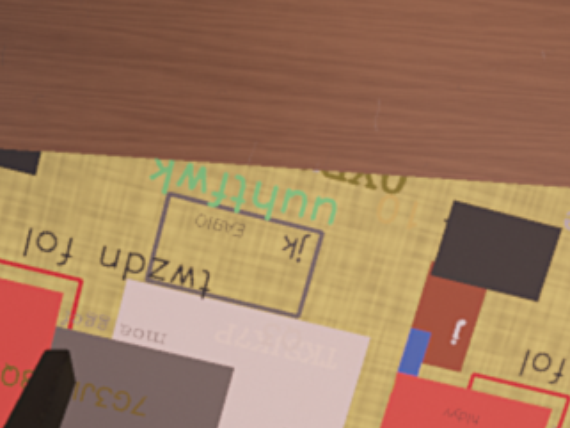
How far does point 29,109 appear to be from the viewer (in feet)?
1.088

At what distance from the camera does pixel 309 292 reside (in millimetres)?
355

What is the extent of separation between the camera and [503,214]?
1.141ft

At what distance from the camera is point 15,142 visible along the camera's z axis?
335 millimetres

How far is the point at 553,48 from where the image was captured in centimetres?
32.8

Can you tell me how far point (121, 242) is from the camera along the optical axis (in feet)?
1.142

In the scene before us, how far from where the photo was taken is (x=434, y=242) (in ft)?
1.149

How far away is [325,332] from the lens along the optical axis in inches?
14.15
